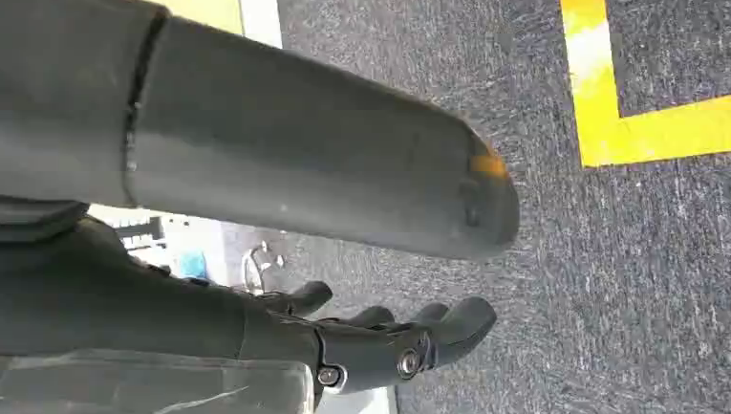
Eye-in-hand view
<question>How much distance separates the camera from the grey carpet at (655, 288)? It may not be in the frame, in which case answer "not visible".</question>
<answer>52.8 centimetres</answer>
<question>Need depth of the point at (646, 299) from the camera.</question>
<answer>54.1 centimetres</answer>
